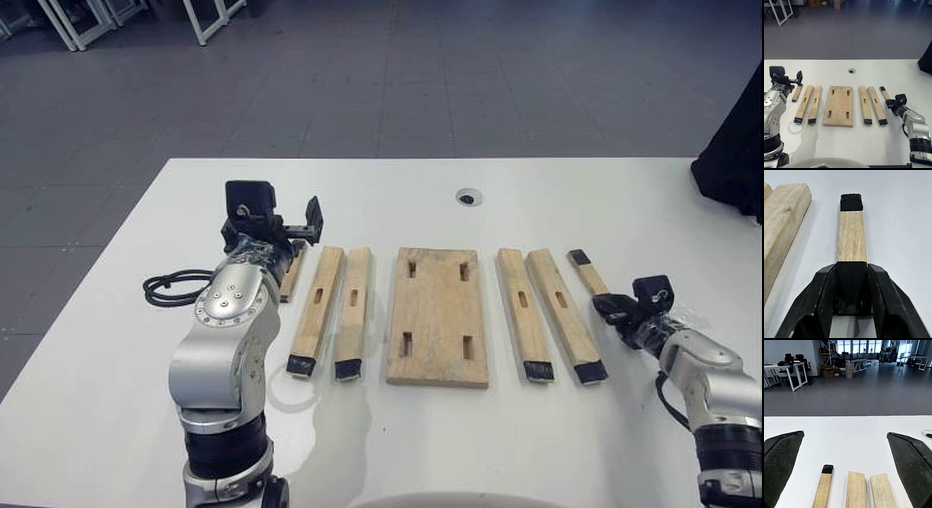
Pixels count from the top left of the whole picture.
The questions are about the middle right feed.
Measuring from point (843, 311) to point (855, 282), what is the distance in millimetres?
24

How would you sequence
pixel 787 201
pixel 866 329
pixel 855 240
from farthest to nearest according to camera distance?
pixel 787 201 > pixel 855 240 > pixel 866 329

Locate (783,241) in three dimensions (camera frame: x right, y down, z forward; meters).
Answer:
(-0.067, -0.013, 0.115)

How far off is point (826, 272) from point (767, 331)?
69 mm

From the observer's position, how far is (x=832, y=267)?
0.273 feet

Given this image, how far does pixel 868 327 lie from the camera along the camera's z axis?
0.079 m

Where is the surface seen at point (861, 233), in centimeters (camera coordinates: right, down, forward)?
(1.4, -2.2, 11.5)

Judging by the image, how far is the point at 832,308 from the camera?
7.2cm

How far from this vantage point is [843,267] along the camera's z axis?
0.094m

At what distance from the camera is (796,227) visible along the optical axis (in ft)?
0.459

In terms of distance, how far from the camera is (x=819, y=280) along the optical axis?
0.067 meters

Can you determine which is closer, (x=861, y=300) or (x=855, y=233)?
(x=861, y=300)

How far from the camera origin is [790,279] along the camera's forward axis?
0.351 feet

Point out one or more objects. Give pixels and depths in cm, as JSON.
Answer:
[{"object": "short crossbar", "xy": [852, 236], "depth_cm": 11.4}]

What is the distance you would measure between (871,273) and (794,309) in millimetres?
53

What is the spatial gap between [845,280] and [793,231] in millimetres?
93

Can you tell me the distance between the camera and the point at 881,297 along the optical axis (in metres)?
0.056

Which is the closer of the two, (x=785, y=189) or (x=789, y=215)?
(x=789, y=215)
